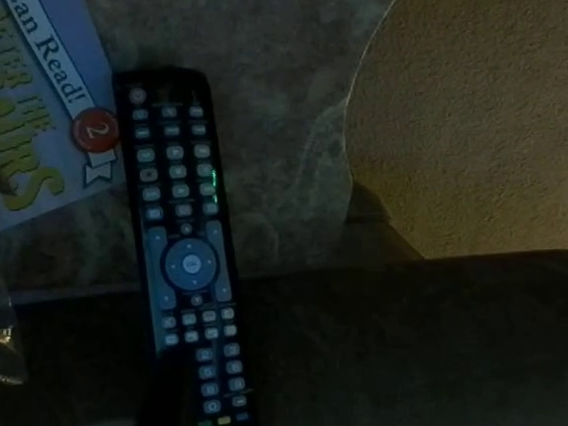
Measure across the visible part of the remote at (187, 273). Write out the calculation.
Physical size ≈ 4.6 cm
Endpoints: (142, 280), (234, 266)
Size in the image = √((234 - 142)² + (280 - 266)²) = 93 px
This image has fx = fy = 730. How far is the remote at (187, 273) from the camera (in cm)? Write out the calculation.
Depth = focal length · physical size / size in the image = 730 · 4.6 / 93 = 36.1 cm
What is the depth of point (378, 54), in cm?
104.6
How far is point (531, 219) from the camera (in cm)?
129.4
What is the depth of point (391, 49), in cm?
104.8
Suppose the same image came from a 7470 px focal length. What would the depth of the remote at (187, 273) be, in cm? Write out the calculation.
Depth = focal length · physical size / size in the image = 7470 · 4.6 / 93 = 369.5 cm
